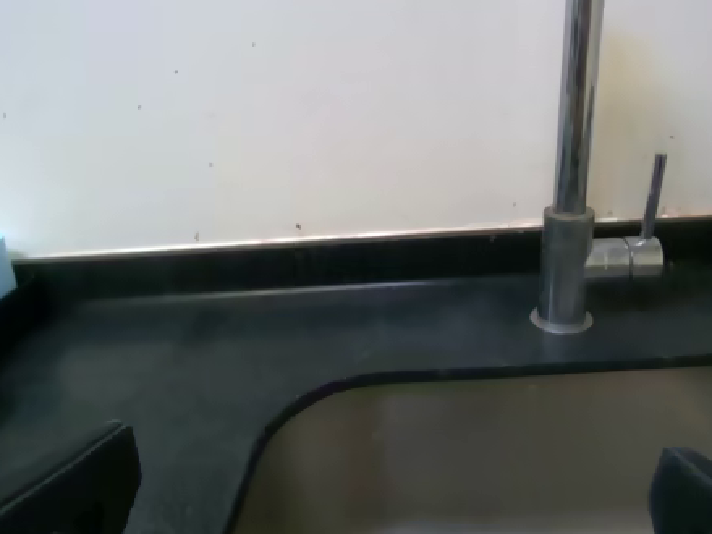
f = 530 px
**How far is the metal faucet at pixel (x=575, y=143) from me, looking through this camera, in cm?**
35.5cm

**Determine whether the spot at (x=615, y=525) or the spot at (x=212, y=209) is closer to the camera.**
The spot at (x=615, y=525)

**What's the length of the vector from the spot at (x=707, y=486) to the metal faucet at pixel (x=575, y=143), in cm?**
31.7cm

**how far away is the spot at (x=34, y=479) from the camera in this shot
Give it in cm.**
7.8cm

